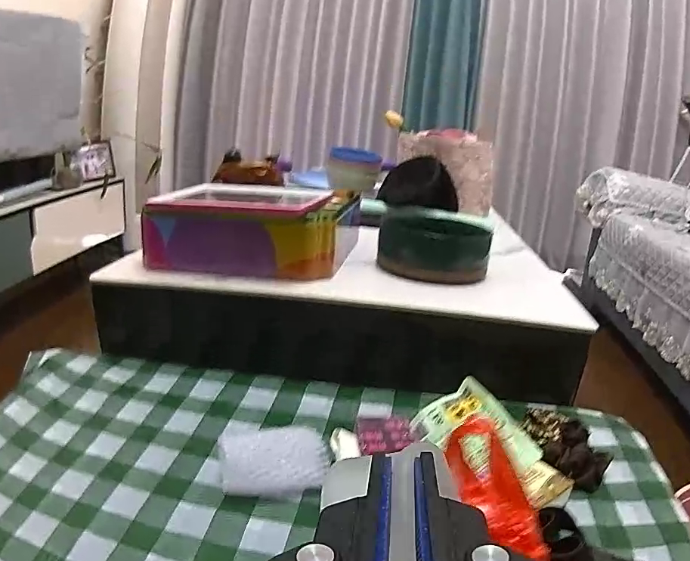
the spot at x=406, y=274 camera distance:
548 millimetres
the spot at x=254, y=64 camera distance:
2148 millimetres
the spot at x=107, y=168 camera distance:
1760 millimetres
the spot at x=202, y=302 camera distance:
503 millimetres
